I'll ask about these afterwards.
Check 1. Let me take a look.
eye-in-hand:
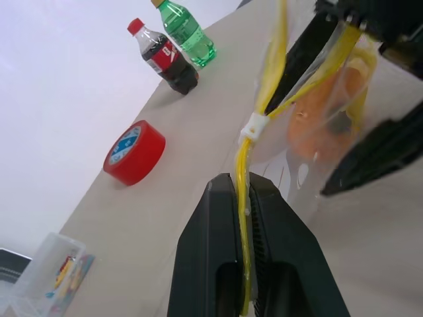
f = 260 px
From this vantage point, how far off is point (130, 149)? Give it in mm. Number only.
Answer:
401
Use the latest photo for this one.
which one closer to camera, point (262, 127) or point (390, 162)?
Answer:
point (262, 127)
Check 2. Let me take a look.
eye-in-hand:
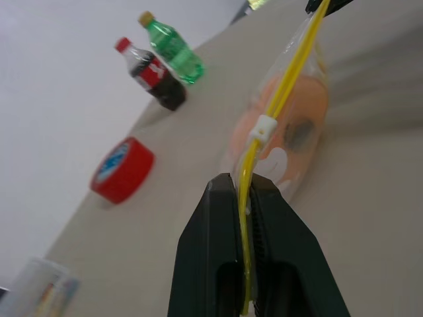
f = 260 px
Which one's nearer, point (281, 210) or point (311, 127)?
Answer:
point (281, 210)
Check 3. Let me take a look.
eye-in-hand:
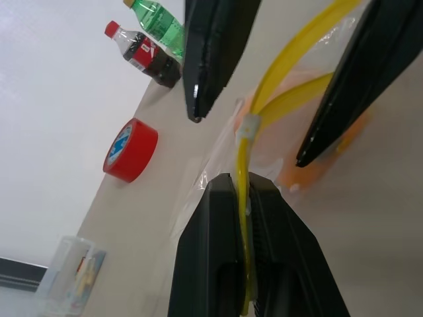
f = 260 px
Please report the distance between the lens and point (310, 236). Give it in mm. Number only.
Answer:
63
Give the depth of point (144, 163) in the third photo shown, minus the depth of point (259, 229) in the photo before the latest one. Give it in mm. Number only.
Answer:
357
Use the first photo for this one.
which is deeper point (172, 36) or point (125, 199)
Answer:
point (172, 36)
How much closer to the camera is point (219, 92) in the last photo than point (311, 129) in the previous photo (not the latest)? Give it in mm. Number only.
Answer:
90
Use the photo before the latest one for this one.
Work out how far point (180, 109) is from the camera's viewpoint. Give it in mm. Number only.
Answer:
495
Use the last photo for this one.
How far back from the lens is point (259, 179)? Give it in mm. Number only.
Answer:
80
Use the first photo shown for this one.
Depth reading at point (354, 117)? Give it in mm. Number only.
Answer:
179
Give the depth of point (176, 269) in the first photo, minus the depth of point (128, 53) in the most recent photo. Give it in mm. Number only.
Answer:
-393
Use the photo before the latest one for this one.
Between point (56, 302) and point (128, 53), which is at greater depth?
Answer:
point (128, 53)
